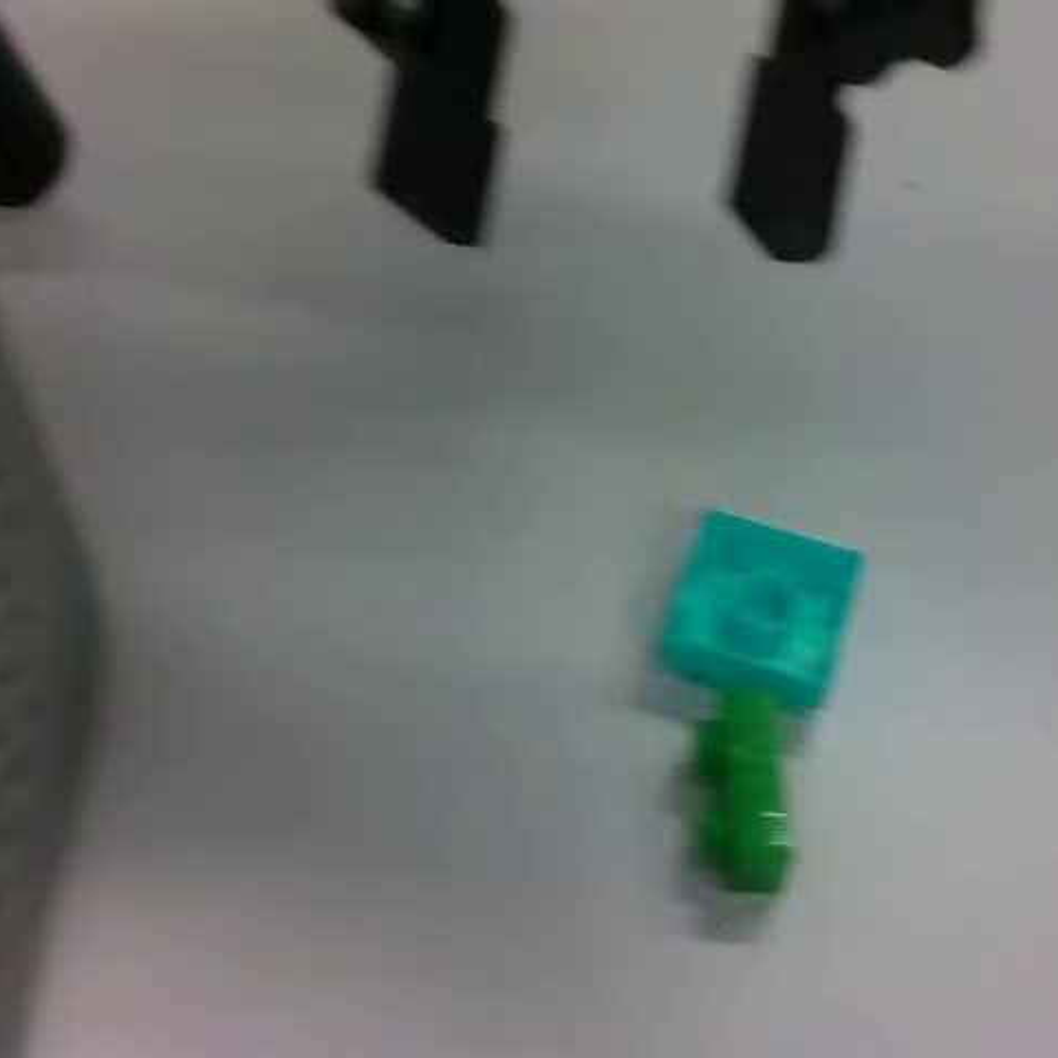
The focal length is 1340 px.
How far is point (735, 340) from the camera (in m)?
0.303
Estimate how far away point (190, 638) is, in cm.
25.2
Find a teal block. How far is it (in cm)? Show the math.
Location: (761, 607)
Opposite edges: (677, 587), (844, 637)
Apparent size = sqrt((844 - 677)^2 + (637 - 587)^2) = 174 px
Actual size ≈ 3.1 cm
Distance = focal length * actual size / apparent size = 1340 * 3.1 / 174 = 23.9 cm
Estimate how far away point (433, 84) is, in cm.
17.6
